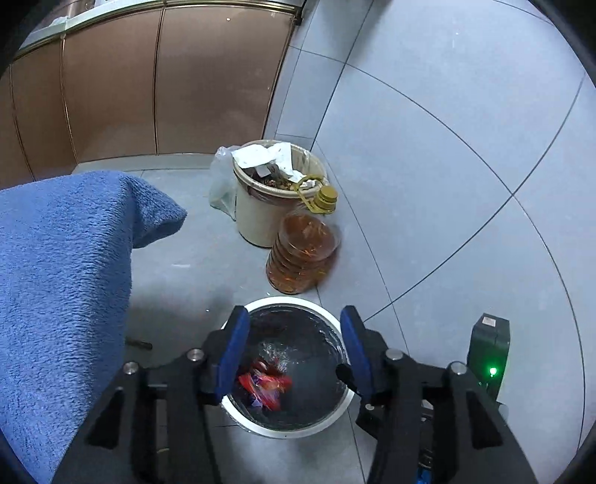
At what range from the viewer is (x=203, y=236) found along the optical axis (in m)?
0.73

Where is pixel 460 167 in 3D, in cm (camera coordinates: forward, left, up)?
(25.3, -24.1, 12.2)

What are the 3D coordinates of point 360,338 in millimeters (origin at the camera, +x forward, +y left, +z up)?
(90, -28, -38)

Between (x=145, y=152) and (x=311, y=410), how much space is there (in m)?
1.05

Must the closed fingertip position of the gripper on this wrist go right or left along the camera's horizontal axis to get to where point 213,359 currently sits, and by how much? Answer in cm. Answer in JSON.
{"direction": "left", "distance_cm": 3.0}

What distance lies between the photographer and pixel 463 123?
0.753 feet

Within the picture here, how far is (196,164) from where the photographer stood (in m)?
0.88

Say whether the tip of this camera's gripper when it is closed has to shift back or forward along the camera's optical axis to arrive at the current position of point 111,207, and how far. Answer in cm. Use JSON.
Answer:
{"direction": "forward", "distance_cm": 4.9}

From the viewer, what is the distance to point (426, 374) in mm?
68

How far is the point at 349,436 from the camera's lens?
0.47 m

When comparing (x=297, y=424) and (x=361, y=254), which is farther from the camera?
(x=361, y=254)

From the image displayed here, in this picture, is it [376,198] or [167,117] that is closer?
[376,198]

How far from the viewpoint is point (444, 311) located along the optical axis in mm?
288

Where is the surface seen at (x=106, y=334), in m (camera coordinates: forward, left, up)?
(0.138, 0.163, -0.072)

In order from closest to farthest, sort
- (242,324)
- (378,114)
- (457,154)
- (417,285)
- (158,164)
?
(242,324) → (457,154) → (417,285) → (378,114) → (158,164)

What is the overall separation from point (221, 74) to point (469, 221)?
831 millimetres

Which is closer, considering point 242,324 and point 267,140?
point 242,324

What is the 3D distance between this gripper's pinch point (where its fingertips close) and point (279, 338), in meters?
0.41

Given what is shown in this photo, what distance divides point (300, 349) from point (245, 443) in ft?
0.98

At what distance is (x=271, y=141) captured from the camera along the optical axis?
0.68 meters

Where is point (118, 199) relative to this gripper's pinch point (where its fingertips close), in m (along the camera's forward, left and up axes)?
(0.059, 0.190, 0.091)

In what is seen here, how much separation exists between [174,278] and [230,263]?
0.612 ft

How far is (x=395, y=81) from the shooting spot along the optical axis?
341mm

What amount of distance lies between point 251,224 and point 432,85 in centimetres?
59.8

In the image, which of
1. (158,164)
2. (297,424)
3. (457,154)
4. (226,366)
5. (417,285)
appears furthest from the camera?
(158,164)

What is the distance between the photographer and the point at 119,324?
0.540ft

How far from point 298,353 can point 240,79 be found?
34.48 inches
